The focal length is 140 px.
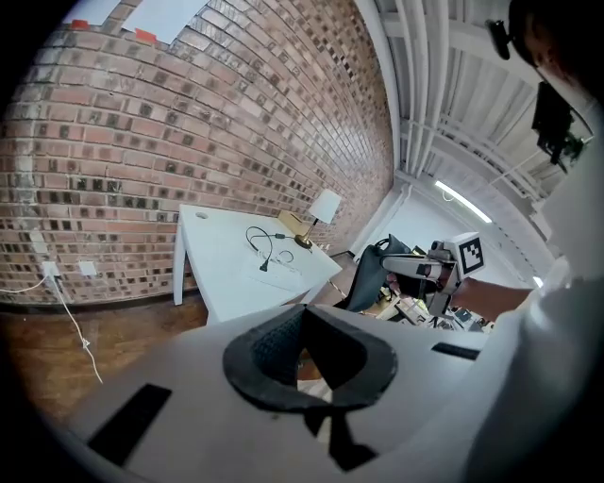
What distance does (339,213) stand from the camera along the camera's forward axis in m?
1.907

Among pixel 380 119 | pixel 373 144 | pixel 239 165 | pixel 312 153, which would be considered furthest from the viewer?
pixel 373 144

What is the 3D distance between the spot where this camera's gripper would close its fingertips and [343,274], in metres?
2.847

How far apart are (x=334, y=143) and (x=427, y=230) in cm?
343.6

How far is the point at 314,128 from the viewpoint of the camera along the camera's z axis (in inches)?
31.23

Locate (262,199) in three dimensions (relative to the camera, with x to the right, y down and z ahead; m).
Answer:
(-0.258, -0.237, 0.890)

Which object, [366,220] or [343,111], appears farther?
[366,220]

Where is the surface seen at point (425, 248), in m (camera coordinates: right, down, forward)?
(3.040, 0.316, 2.901)

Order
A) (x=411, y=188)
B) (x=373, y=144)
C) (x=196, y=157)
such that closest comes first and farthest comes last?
(x=196, y=157) → (x=373, y=144) → (x=411, y=188)

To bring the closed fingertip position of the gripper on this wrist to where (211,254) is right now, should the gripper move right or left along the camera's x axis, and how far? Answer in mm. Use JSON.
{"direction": "left", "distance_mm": 314}

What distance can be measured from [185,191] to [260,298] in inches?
22.80

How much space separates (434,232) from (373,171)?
2549mm

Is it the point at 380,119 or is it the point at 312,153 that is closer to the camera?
the point at 312,153

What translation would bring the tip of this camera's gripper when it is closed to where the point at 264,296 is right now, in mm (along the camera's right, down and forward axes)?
(-125, 134, 302)

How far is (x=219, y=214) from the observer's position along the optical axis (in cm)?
66.7

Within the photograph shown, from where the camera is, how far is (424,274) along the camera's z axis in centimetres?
19.7

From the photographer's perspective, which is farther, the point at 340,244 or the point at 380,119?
the point at 340,244

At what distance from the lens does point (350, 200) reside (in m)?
1.905

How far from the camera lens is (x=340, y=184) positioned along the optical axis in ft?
4.732

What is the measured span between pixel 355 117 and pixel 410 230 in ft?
10.505

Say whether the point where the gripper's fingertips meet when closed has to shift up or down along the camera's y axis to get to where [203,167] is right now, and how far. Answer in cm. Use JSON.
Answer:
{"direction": "up", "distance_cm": 36.0}

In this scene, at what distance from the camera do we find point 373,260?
85.2cm

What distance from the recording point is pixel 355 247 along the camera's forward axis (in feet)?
12.164

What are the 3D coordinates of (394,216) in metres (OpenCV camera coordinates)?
(2.307, -0.492, 3.235)

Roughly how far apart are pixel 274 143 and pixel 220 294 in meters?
0.760

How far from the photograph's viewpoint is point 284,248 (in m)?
0.740

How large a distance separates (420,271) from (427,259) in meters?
0.026
